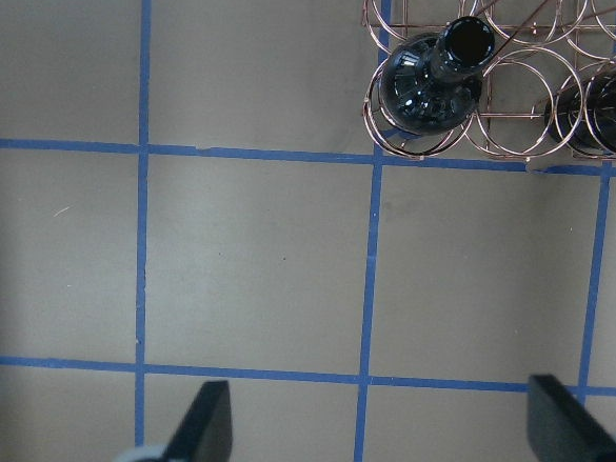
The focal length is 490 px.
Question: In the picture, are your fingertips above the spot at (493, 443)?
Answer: Yep.

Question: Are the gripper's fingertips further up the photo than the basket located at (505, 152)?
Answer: Nope.

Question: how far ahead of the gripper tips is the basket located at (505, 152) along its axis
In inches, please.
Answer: 12.0 inches along the approach axis.

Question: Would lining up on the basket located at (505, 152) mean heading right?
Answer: Yep.

